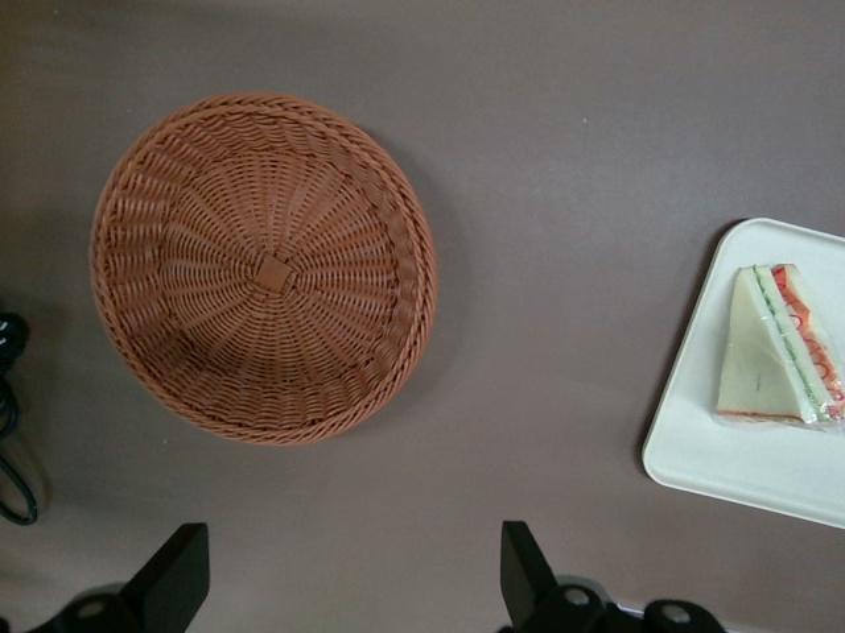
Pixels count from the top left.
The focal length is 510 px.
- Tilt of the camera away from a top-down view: 12°
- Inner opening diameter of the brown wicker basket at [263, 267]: 27.2 centimetres
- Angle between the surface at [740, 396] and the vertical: 3°
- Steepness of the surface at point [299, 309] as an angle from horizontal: 6°
